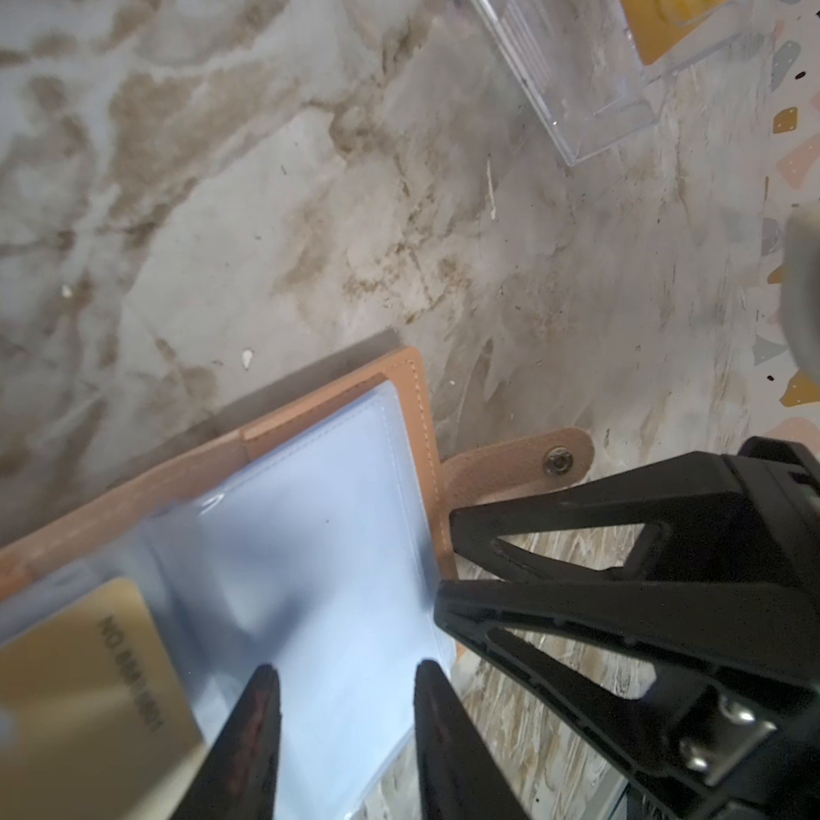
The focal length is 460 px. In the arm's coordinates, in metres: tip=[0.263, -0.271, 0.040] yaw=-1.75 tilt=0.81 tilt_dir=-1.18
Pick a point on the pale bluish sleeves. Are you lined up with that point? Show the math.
Pale bluish sleeves: pixel (324, 539)
Going straight down, the gripper lands at: (297, 652)
Offset right in the image ~ 0.009 m
Offset up in the image ~ 0.023 m
Image right, in the arm's axes = (cos(yaw), sin(yaw)) = (cos(-1.75), sin(-1.75)) = (-0.178, -0.984)
Image up, in the arm's axes = (-sin(yaw), cos(yaw)) = (0.984, -0.178)
Move = offset right * image right + offset up * image up = 0.009 * (-0.178, -0.984) + 0.023 * (0.984, -0.178) = (0.021, -0.013) m
Target = tip + move = (0.263, -0.271) + (0.021, -0.013) = (0.284, -0.284) m
Length of the move = sqrt(0.021**2 + (-0.013)**2) = 0.025 m
Lined up (within 0.02 m)? 0.025 >= 0.02, so no
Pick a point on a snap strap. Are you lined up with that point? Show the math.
Snap strap: pixel (551, 460)
Going straight down, the gripper lands at: (297, 652)
Offset right in the image ~ 0.090 m
Offset up in the image ~ 0.036 m
Image right, in the arm's axes = (cos(yaw), sin(yaw)) = (cos(-1.75), sin(-1.75)) = (-0.178, -0.984)
Image up, in the arm's axes = (-sin(yaw), cos(yaw)) = (0.984, -0.178)
Move = offset right * image right + offset up * image up = 0.090 * (-0.178, -0.984) + 0.036 * (0.984, -0.178) = (0.019, -0.095) m
Target = tip + move = (0.263, -0.271) + (0.019, -0.095) = (0.282, -0.366) m
Length of the move = sqrt(0.019**2 + (-0.095)**2) = 0.097 m
Lined up (within 0.02 m)? 0.097 >= 0.02, so no
